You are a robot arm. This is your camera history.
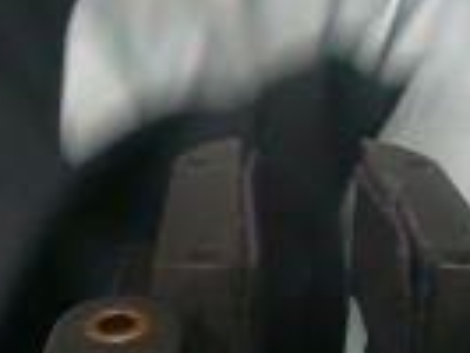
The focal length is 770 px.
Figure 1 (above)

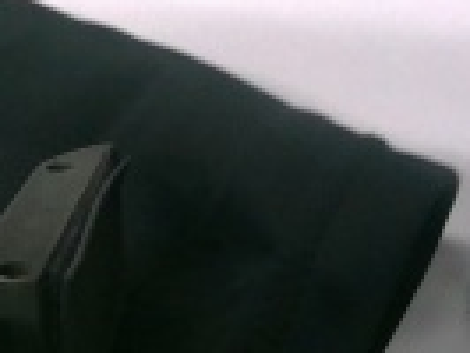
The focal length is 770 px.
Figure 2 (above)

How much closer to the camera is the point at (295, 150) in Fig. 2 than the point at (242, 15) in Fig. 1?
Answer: 10.6cm
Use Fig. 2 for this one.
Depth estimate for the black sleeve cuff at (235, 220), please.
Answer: 9.6cm
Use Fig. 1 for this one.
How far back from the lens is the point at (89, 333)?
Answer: 7.1cm
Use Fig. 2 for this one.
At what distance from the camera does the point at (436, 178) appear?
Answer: 9.1cm
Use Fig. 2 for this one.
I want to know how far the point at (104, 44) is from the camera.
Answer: 11.8cm
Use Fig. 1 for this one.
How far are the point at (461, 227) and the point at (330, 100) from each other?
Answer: 11.4cm
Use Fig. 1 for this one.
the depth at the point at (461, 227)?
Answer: 8.3cm
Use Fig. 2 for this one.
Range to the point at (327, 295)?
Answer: 9.0cm
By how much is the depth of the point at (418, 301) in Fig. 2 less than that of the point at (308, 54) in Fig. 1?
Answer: 9.6cm
